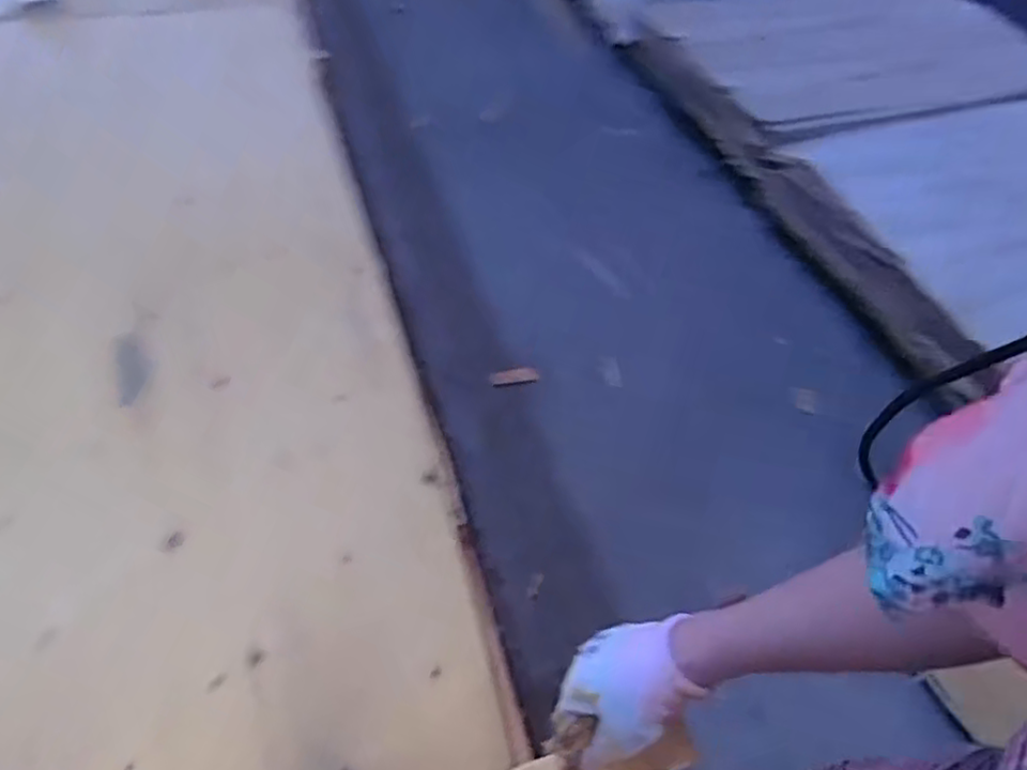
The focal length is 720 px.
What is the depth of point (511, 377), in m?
1.755
